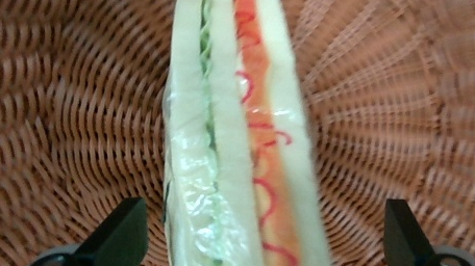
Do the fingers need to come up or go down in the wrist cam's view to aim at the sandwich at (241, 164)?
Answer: up
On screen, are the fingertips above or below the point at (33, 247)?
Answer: above
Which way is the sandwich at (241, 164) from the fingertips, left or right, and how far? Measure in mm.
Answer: left 8 mm
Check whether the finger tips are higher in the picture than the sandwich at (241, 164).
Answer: no
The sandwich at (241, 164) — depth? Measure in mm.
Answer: 142 mm
